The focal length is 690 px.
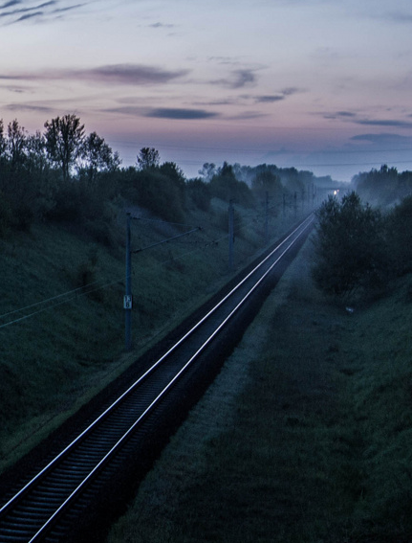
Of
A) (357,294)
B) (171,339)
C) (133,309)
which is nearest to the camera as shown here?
(171,339)

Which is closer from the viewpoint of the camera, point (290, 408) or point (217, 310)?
point (290, 408)

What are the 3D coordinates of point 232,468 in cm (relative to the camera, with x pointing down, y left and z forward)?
(502, -68, 1738)

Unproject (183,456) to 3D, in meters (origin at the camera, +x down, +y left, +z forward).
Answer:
(4.91, 0.61, 18.04)

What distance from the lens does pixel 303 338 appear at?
1423 inches

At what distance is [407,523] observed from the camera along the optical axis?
14.5 metres

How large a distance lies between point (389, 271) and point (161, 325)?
18.9 metres

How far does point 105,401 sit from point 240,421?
15.7 ft

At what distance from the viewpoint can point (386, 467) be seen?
18.1 meters

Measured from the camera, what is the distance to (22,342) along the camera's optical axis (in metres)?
28.1

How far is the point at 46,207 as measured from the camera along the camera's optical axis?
50816mm

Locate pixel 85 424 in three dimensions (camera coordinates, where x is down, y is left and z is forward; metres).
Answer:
(4.65, 3.66, 20.44)

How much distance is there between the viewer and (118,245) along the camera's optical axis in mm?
56676

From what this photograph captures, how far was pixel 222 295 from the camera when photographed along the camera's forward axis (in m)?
48.7

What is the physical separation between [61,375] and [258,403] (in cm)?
833

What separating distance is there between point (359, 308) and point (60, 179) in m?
25.9

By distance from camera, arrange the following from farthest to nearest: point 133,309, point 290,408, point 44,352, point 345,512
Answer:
point 133,309 → point 44,352 → point 290,408 → point 345,512

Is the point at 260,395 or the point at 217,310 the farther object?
the point at 217,310

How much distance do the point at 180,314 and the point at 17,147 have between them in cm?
2026

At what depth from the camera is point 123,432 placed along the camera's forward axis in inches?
773

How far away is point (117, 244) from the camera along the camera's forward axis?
56.6 m

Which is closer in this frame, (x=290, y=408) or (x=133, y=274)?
(x=290, y=408)

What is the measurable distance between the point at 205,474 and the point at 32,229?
34.0 m
